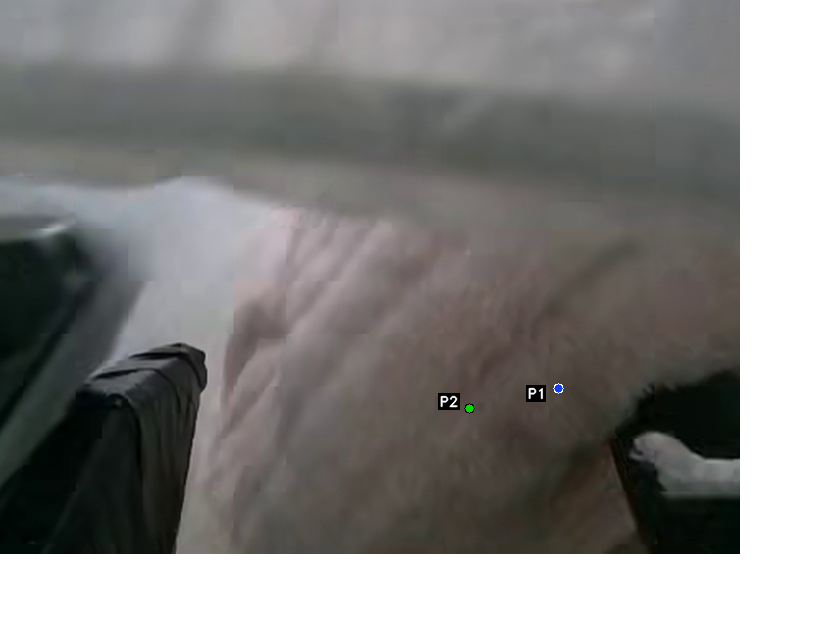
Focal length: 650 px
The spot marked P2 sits 3 inches from the camera.
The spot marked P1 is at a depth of 3 inches.
